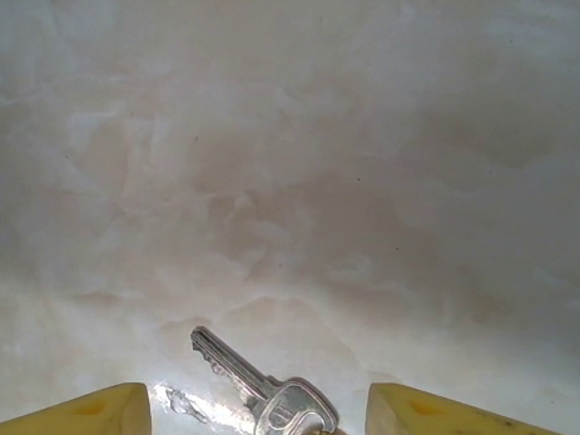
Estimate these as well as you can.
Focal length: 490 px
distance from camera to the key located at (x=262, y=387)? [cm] 15.1cm
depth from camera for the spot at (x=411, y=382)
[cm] 13.7cm
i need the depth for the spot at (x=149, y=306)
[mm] 166mm
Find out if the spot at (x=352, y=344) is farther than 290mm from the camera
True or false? false
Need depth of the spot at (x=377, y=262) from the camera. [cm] 14.0cm
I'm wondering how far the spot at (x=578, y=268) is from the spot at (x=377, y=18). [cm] 8.3cm
